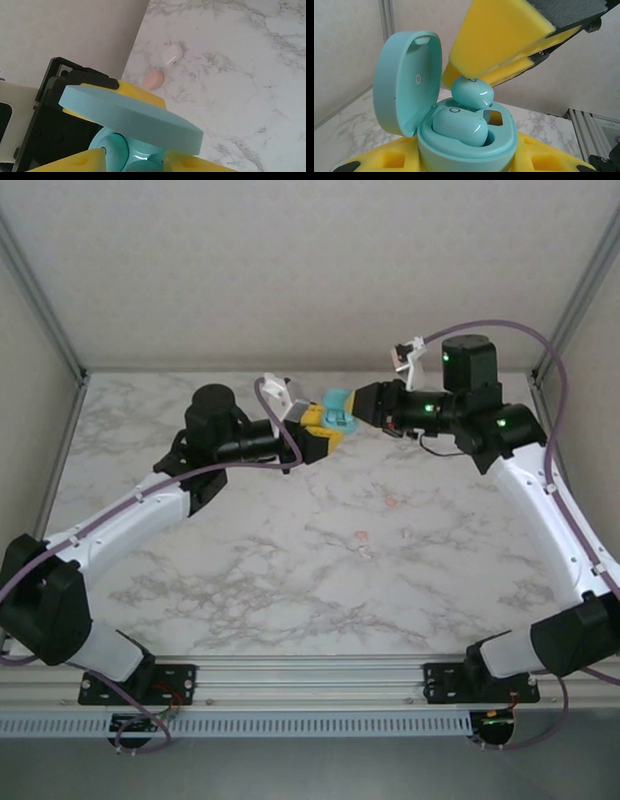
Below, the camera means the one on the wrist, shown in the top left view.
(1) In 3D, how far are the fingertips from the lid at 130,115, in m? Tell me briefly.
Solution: The distance separating the lid at 130,115 from the fingertips is 0.027 metres.
